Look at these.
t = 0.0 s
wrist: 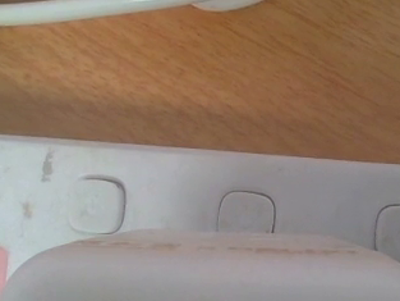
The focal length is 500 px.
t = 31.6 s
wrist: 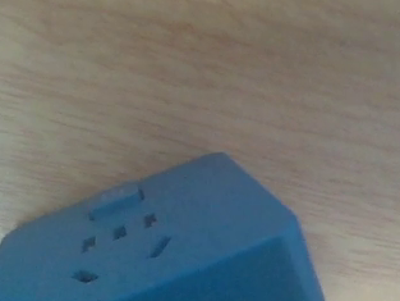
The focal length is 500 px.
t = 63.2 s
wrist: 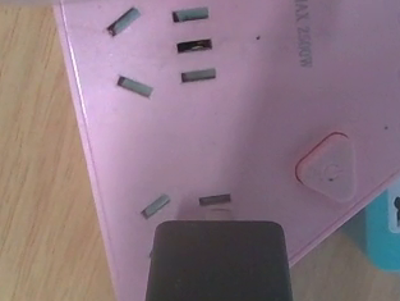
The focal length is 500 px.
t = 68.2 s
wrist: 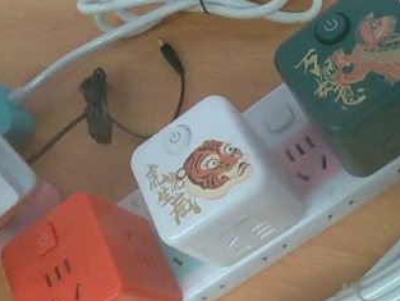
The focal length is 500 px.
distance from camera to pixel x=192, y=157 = 226 millimetres.
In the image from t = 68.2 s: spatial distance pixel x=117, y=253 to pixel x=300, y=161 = 107 millimetres.
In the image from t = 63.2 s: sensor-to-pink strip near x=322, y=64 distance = 106 millimetres.
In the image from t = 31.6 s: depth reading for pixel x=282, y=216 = 79 millimetres.
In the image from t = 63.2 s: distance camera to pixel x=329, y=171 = 110 millimetres.
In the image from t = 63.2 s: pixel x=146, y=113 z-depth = 108 millimetres.
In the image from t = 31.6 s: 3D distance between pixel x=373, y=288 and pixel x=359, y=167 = 40 millimetres.
